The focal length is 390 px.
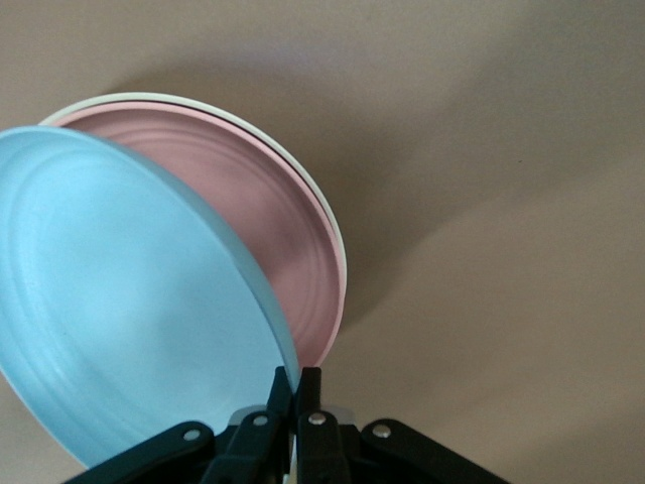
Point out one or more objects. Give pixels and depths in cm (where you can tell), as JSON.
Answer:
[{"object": "beige plate", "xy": [202, 108], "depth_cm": 17.4}, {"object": "light blue plate", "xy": [131, 313], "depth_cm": 17.7}, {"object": "pink plate", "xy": [272, 232]}]

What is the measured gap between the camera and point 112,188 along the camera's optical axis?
0.15 m

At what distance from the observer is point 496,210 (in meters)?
0.22

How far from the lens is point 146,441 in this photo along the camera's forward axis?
107 mm

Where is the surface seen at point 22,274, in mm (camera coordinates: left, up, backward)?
(138, -14, -177)

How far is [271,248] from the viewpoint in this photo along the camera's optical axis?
0.659ft

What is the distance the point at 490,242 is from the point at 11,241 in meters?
0.24

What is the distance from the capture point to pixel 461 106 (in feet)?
0.63

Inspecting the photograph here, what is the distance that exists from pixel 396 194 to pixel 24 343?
0.20 metres

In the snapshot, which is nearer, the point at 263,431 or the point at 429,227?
the point at 263,431

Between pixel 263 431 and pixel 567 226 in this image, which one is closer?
pixel 263 431

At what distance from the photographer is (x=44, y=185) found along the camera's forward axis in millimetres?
153

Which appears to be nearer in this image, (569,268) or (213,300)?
(213,300)

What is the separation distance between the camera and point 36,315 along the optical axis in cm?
18.4

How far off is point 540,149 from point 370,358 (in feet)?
0.54

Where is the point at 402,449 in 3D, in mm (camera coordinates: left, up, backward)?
(-20, -53, -101)

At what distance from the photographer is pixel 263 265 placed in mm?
203

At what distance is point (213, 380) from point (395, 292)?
120mm
